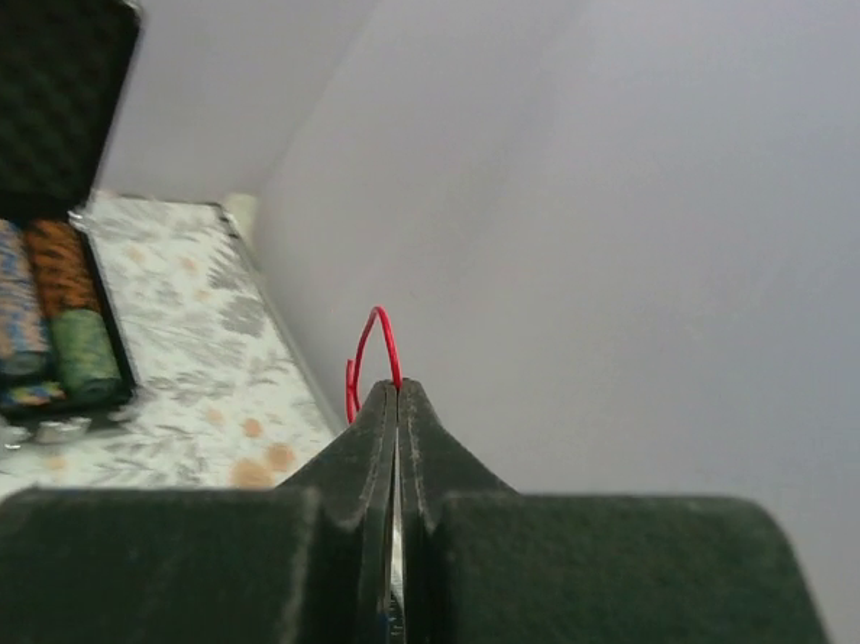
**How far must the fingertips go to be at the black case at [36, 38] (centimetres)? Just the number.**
44.5

